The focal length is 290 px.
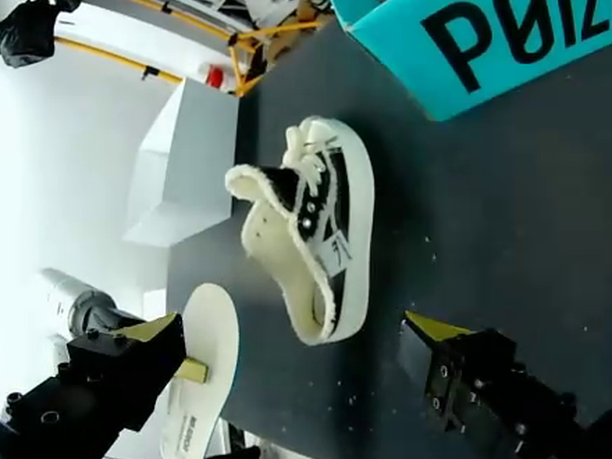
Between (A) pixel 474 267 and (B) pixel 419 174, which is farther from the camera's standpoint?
(B) pixel 419 174

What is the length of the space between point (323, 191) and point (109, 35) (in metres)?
2.326

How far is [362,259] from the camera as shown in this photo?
299mm

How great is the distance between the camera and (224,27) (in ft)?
6.266

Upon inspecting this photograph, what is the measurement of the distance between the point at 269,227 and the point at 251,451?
5.509 ft

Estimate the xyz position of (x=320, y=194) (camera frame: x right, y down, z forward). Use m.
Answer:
(0.014, -0.034, 0.284)

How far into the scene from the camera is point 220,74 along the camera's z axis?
2056 millimetres

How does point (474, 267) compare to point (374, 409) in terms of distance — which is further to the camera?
point (374, 409)

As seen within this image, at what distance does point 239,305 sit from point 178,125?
35.0 centimetres

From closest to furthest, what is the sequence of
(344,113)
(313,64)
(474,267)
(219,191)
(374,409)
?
(474,267)
(374,409)
(344,113)
(313,64)
(219,191)

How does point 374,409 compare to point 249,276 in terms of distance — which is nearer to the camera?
point 374,409

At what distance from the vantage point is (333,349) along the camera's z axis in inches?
12.72

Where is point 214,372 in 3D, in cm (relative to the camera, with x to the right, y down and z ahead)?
(-9.0, 14.5, 26.3)

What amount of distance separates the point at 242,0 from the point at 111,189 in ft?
6.337

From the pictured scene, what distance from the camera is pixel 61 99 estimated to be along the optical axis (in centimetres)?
120.4

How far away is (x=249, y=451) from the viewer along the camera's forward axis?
4.376 ft

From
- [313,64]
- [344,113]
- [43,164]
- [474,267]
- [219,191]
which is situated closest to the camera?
[474,267]

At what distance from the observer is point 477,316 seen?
0.216m

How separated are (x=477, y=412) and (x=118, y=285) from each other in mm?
1693

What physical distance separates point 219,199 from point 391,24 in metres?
0.454

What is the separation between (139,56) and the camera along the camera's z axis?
5.646 ft

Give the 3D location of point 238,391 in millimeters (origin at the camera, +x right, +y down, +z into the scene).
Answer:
(-113, 282, 445)

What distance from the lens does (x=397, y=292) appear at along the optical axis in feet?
0.918
